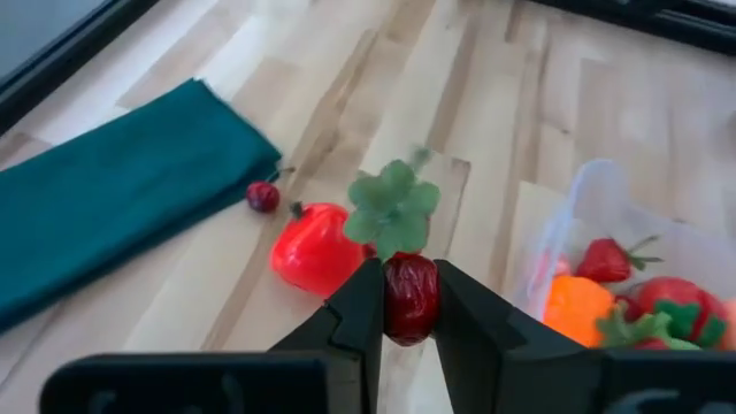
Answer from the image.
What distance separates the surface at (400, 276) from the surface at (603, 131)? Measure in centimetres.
35.2
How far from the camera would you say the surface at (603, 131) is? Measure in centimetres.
35.6
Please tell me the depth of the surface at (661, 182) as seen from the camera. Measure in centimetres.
33.0
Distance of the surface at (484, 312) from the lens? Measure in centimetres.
7.2
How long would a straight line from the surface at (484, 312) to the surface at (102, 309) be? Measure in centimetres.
25.4
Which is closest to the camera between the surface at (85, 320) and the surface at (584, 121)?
surface at (85, 320)
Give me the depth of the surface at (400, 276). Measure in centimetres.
9.4
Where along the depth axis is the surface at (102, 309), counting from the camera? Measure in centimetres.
23.3
